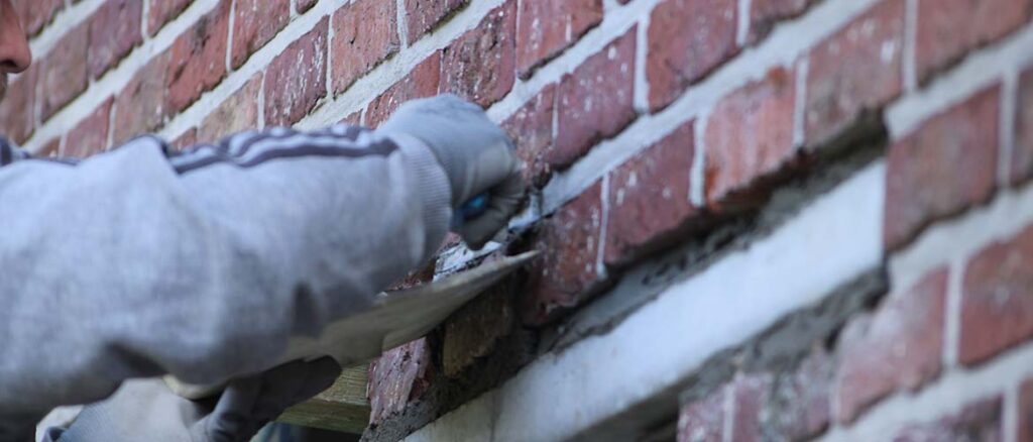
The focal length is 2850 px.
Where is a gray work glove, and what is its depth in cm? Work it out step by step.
Pixel: (467, 159)
Edge pixels: (424, 99), (508, 219)
Apparent size = sqrt((508 - 424)**2 + (219 - 99)**2) = 146 px
Real size ~ 10.4 cm
Depth = focal length * real size / apparent size = 2850 * 10.4 / 146 = 203.0 cm
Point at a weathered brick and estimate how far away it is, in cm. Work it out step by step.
Pixel: (939, 164)
Edge pixels: (886, 243), (999, 88)
Apparent size = sqrt((999 - 886)**2 + (243 - 88)**2) = 192 px
Real size ~ 11.6 cm
Depth = focal length * real size / apparent size = 2850 * 11.6 / 192 = 172.2 cm
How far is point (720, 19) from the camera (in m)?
1.94
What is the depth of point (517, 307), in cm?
213.1
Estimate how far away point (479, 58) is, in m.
2.24
